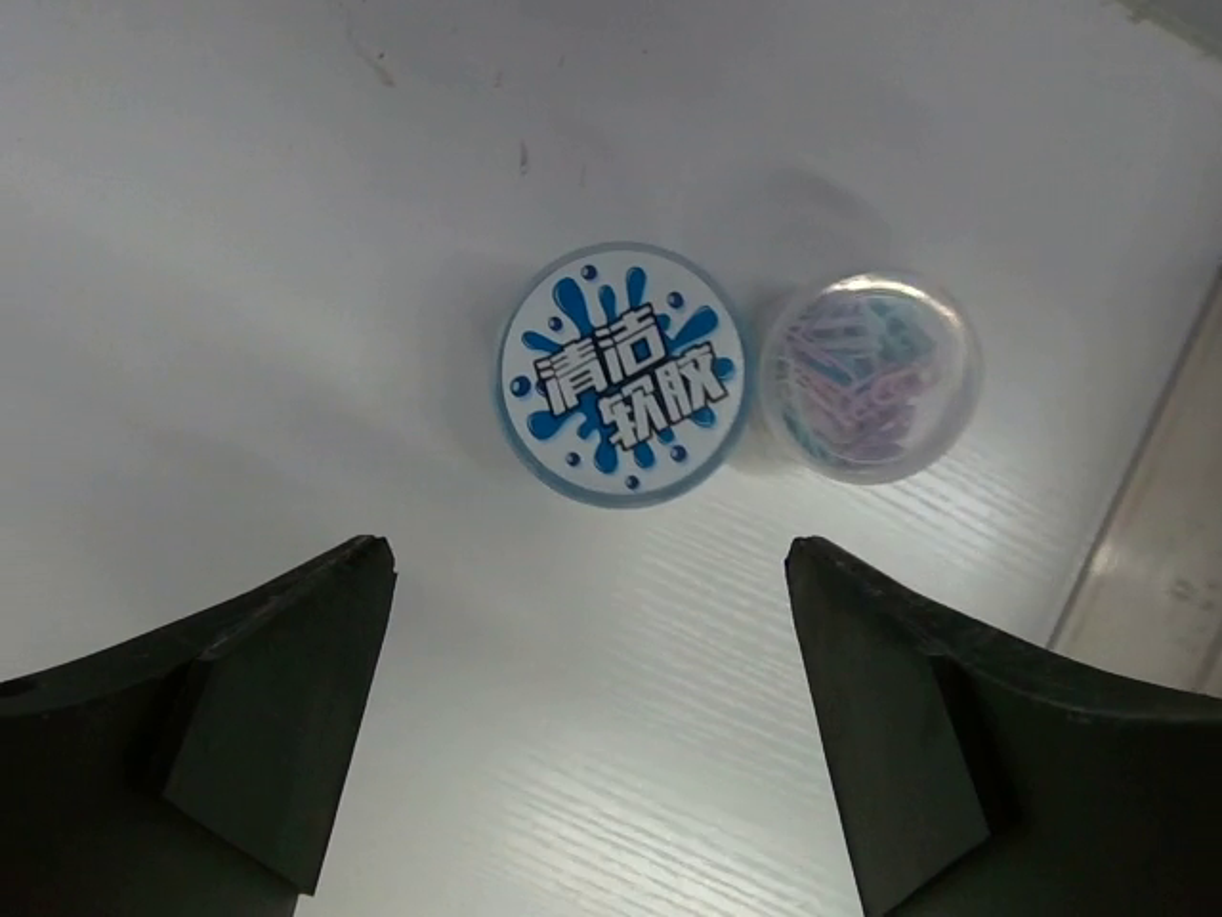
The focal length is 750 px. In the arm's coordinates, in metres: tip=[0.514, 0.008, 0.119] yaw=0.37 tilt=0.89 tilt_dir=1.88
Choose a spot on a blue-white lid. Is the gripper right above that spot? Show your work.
Blue-white lid: at (621, 373)
Going straight down, the gripper lands at: (578, 517)
Offset right in the image ≈ 0.009 m
Offset up in the image ≈ 0.038 m
Image right, in the arm's axes = (cos(yaw), sin(yaw)) = (cos(0.37), sin(0.37)) = (0.932, 0.362)
Image up, in the arm's axes = (-sin(yaw), cos(yaw)) = (-0.362, 0.932)
Move = offset right * image right + offset up * image up = 0.009 * (0.932, 0.362) + 0.038 * (-0.362, 0.932) = (-0.005, 0.039) m
Goal = tip + move = (0.514, 0.008) + (-0.005, 0.039) = (0.509, 0.047) m
Distance to move = sqrt((-0.005)^2 + 0.039^2) = 0.039 m
Lined up (within 0.02 m)? 0.039 >= 0.02, so no
